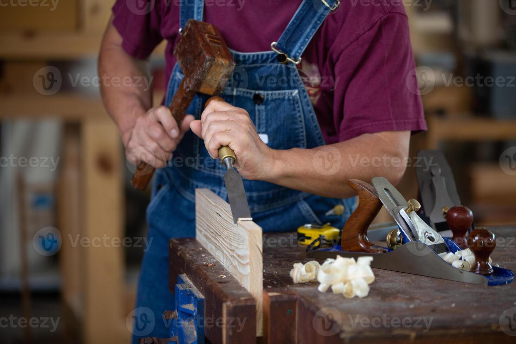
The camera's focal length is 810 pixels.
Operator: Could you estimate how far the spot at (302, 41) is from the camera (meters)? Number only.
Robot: 1.67
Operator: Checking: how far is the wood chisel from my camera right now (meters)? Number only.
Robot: 1.44
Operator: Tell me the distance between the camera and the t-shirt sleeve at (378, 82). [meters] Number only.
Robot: 1.65
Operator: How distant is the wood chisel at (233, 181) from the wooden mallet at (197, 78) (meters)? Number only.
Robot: 0.29
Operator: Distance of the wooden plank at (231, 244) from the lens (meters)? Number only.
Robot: 1.42
